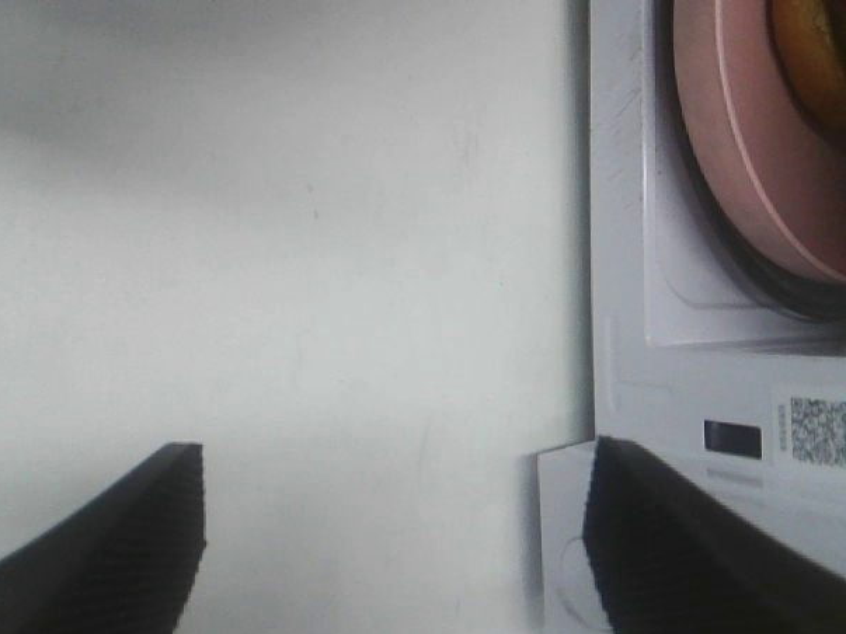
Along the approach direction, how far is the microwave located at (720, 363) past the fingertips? It's 11 cm.
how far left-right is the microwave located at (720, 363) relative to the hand About 11 cm right.
